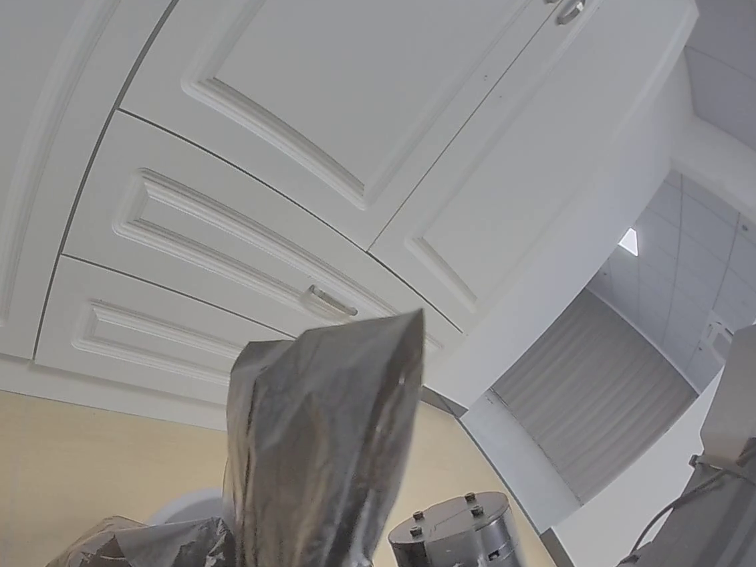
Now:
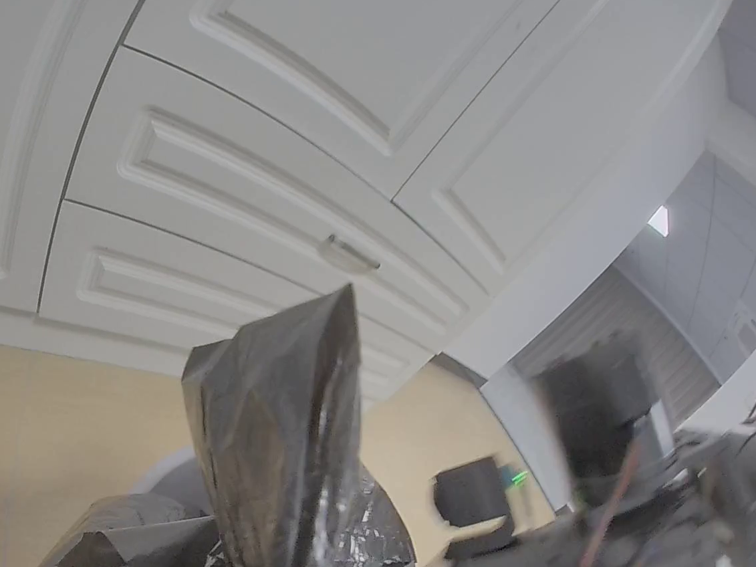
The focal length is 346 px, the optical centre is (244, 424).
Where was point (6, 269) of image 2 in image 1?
[4, 317]
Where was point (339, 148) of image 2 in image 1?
[318, 206]
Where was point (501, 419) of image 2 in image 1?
[482, 447]
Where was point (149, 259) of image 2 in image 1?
[140, 310]
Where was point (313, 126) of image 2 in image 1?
[294, 186]
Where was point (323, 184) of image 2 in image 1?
[303, 240]
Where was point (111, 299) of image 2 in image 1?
[104, 347]
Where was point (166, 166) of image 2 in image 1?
[157, 225]
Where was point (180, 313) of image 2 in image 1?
[169, 361]
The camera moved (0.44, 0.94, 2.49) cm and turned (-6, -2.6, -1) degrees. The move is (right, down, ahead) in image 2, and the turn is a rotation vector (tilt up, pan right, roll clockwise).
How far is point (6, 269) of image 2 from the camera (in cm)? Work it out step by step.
Match in image 1: (4, 317)
Lens distortion: too large to triangulate
Depth ≈ 37.8 cm
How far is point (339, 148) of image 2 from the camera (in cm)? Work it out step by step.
Match in image 1: (318, 206)
Lens distortion: too large to triangulate
Depth ≈ 35.4 cm
